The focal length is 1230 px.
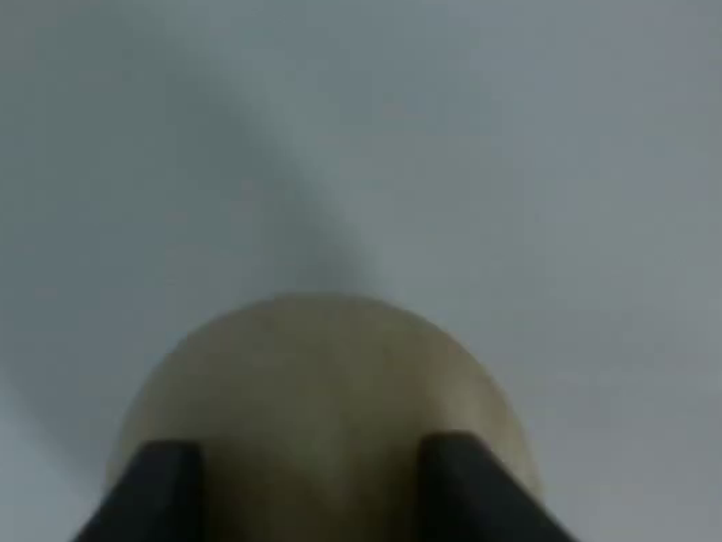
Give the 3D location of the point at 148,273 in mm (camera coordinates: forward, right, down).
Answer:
(178, -31, 0)

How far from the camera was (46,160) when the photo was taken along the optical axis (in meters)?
0.18

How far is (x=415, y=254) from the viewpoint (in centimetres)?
17.5

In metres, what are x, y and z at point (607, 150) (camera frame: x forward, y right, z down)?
(0.172, 0.034, -0.017)

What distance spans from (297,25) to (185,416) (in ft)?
0.24

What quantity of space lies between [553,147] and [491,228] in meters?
0.01

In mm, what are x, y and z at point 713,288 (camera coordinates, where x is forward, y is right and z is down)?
(170, 47, 2)

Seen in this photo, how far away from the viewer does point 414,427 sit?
12.8 centimetres

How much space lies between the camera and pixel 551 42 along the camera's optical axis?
174 mm

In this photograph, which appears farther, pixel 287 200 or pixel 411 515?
pixel 287 200

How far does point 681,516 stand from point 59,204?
0.10 metres

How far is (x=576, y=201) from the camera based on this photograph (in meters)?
0.17

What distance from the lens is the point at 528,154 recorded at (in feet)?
0.57

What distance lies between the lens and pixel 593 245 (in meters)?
0.17

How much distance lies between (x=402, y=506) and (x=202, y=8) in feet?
0.30

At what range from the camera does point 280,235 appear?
0.18 meters

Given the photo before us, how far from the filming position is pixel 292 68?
0.584ft

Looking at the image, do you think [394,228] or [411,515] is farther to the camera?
[394,228]

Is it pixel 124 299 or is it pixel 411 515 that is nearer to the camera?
pixel 411 515

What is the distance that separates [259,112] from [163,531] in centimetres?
9.4

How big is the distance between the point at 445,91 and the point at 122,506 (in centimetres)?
9.3
